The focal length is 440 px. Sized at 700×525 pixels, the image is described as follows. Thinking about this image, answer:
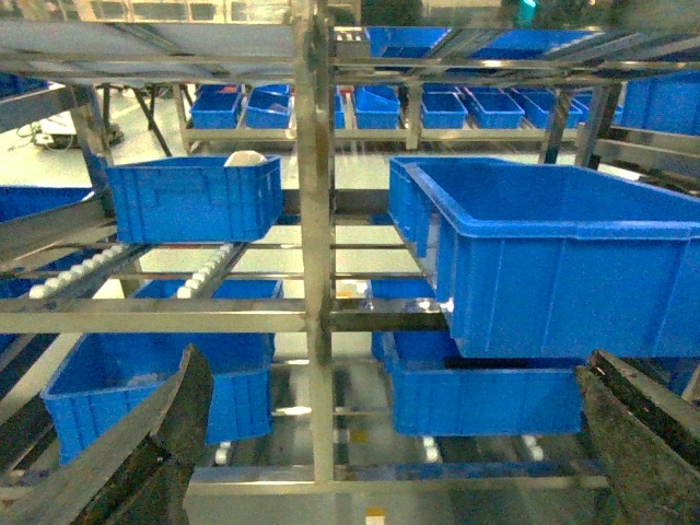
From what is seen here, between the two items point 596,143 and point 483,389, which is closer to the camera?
point 483,389

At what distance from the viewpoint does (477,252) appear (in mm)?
470

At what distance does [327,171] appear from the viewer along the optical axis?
56.0cm

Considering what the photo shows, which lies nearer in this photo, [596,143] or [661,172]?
[661,172]

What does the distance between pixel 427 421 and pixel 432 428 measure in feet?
0.073

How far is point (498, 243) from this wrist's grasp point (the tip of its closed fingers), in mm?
391

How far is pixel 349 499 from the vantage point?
1.120 metres

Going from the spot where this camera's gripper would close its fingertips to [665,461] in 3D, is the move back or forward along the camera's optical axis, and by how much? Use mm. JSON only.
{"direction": "back", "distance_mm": 24}

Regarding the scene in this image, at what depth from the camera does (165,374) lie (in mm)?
1171

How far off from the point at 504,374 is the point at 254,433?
546 mm

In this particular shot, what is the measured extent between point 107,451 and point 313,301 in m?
0.580

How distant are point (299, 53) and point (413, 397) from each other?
0.703 m

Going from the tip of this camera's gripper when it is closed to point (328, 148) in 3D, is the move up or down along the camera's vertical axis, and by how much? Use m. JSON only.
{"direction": "up", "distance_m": 0.174}

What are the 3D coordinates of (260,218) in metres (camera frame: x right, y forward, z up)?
(-0.224, 0.974, 0.116)

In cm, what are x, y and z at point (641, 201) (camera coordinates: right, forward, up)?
(44.3, 69.9, 10.9)

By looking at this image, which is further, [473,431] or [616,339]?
[473,431]

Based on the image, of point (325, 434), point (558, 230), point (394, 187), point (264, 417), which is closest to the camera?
point (558, 230)

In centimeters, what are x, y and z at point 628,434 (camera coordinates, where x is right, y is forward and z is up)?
(5.2, 8.5, -3.2)

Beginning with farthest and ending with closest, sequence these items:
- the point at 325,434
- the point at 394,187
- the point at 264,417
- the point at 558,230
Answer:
the point at 394,187 → the point at 264,417 → the point at 325,434 → the point at 558,230

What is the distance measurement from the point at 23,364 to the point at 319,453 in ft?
2.337

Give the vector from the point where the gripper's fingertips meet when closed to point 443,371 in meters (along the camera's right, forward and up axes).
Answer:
(0.160, 0.823, -0.188)

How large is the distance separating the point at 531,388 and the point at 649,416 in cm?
94.0

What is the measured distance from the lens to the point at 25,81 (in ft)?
3.422

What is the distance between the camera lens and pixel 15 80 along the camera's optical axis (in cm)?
101.9

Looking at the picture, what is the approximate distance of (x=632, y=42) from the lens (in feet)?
2.087

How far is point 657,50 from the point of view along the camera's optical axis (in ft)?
2.262

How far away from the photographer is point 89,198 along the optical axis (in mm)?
1216
